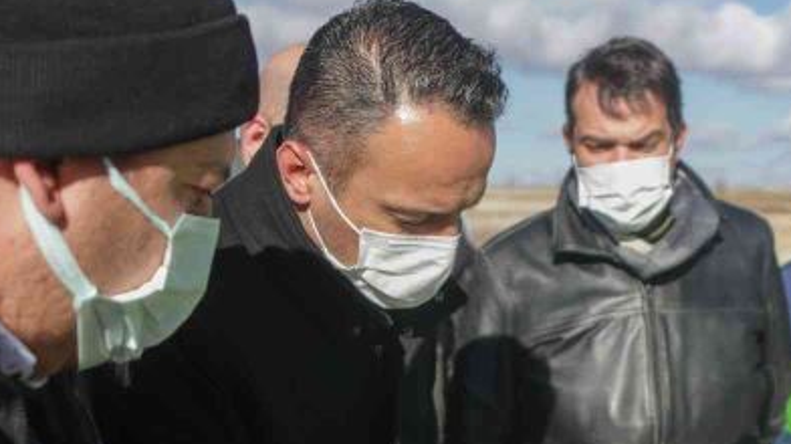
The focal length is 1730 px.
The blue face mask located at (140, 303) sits 1.18 metres from the camera.
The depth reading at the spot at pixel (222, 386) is 1.53 metres.
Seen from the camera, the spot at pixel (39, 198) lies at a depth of 1.08 metres.
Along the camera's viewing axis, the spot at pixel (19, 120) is 1.06 metres out.
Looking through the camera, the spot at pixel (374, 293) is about 1.70 metres away.
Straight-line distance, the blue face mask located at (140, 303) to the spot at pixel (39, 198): 0.12 metres.
